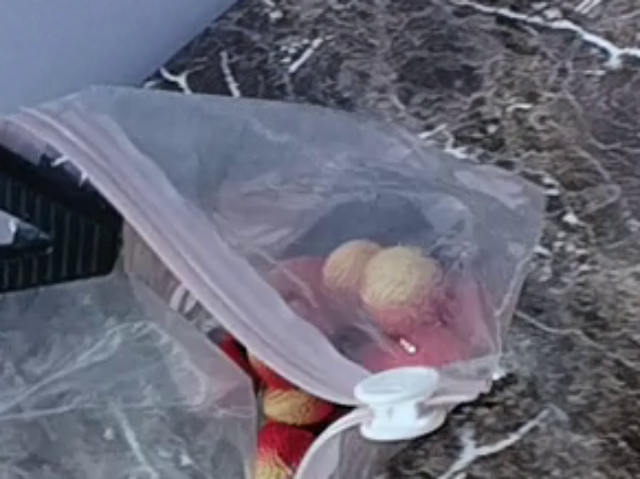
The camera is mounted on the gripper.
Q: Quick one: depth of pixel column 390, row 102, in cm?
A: 53.5 centimetres
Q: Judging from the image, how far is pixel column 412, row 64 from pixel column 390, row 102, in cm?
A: 3.6 centimetres
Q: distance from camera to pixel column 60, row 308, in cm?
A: 20.2 centimetres
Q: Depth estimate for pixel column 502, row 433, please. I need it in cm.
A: 38.3 centimetres
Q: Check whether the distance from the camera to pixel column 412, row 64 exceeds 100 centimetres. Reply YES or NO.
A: NO
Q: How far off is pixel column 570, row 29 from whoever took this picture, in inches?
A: 19.4 inches
